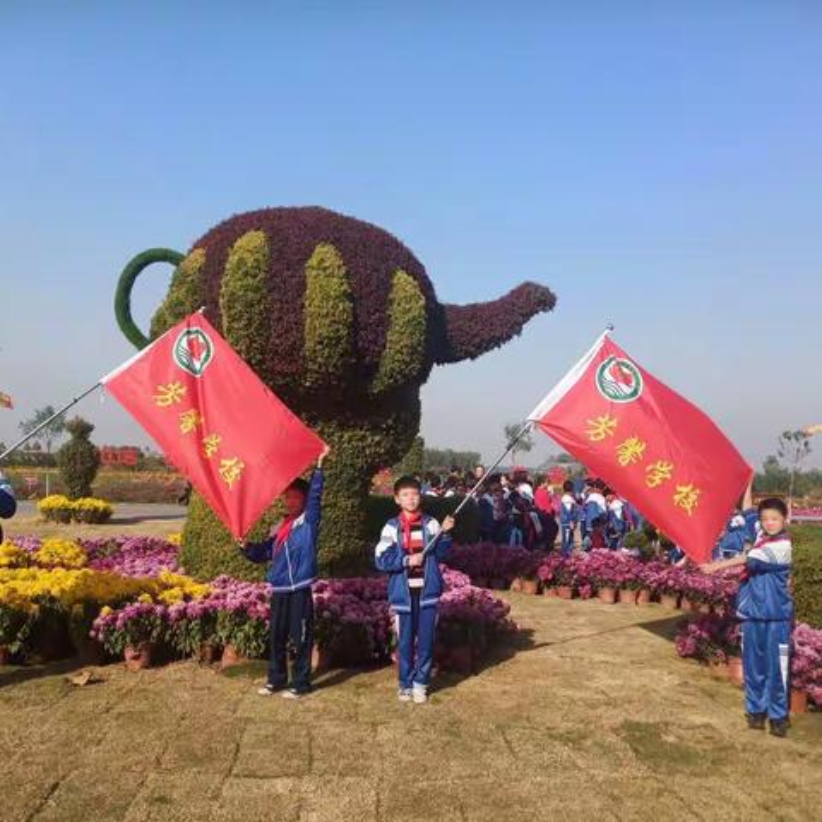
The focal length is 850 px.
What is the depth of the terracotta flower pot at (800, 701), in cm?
608.2
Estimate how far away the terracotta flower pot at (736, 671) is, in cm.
691.8
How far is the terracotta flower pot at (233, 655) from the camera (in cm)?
666.4
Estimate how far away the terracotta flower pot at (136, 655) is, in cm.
654.3
